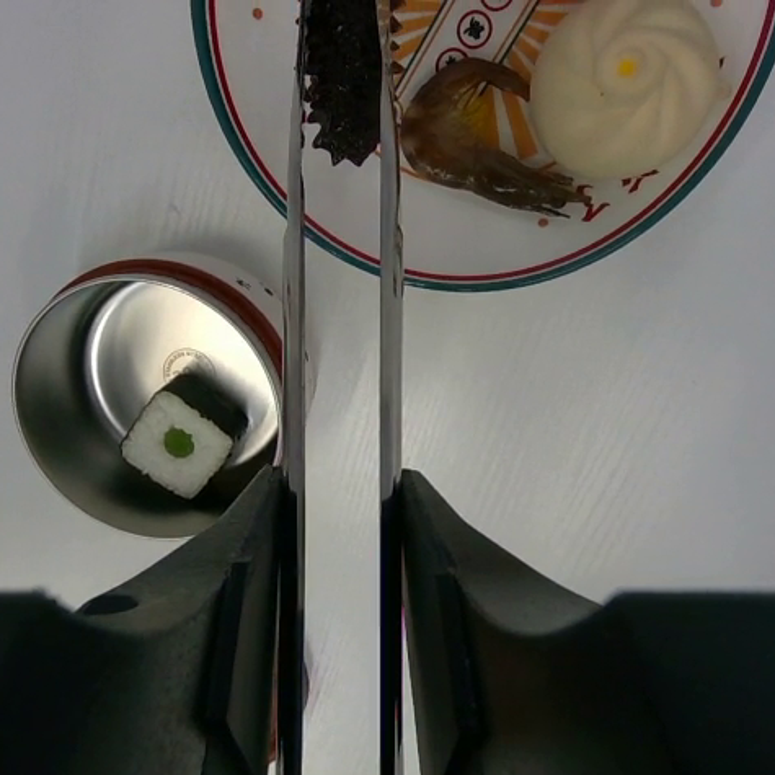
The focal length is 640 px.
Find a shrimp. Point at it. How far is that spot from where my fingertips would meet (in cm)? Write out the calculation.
Where the fingertips would meet: at (341, 482), depth: about 14.9 cm
Shrimp: at (446, 154), depth: about 24.1 cm
Ahead = object depth - fingertip depth = 24.1 - 14.9 = 9.2 cm
Right of the fingertips: about 3.8 cm
Down from the fingertips: about -11.2 cm
Distance = sqrt(ahead^2 + right^2 + down^2) = sqrt(9.2^2 + 3.8^2 + (-11.2)^2) = 15.0 cm
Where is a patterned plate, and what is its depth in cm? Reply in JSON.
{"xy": [467, 243], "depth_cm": 24.9}
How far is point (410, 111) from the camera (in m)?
0.240
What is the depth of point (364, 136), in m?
0.146
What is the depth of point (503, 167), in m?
0.240
